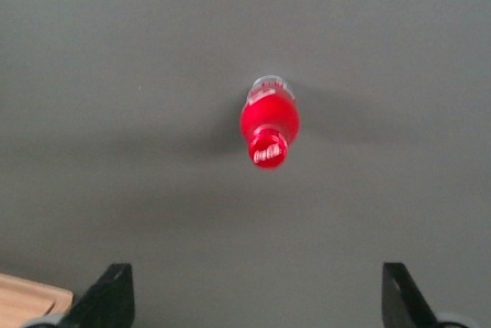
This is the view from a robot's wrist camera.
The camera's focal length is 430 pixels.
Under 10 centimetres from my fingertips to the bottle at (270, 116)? no
